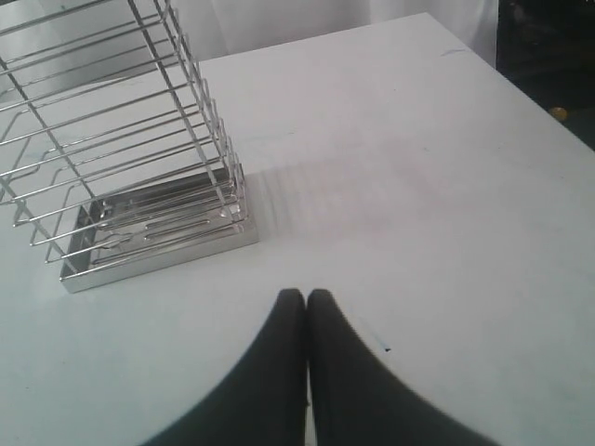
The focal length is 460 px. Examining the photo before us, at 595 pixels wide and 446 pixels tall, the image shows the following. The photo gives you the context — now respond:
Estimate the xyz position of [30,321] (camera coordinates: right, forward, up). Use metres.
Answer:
(-0.197, 0.343, -0.089)

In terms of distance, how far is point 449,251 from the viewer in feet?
1.105

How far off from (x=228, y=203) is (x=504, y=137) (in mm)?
266

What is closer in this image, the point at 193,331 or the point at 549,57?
the point at 193,331

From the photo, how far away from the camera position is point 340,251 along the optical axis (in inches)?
13.98

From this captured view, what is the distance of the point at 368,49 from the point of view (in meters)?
0.655

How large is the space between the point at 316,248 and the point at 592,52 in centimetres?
164.4

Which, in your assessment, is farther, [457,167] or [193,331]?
[457,167]

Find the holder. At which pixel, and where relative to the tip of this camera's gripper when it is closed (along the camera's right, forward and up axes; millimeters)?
(129, 158), offset (-191, 402, 83)

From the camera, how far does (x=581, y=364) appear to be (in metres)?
0.257

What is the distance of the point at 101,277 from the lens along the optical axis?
1.212ft

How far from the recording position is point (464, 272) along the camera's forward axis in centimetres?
32.0

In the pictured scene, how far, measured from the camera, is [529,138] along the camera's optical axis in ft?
1.400

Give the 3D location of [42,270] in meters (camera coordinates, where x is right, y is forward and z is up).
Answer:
(-0.213, 0.387, -0.058)

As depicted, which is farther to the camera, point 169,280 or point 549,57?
point 549,57

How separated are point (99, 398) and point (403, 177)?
0.292 meters

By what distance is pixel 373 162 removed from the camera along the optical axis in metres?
0.440

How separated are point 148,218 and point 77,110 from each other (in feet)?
1.065
